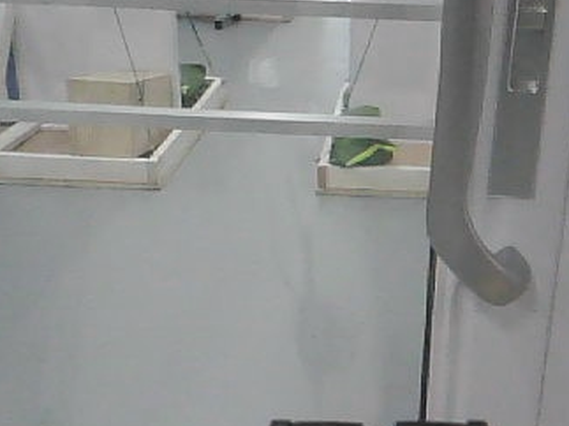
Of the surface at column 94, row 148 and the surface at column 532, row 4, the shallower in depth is the surface at column 532, row 4.
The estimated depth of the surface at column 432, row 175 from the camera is 46.8 cm.
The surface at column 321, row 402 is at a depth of 59.9 cm.
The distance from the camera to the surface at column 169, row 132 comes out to 52.5 cm.
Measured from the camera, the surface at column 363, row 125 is 51.0 cm away.
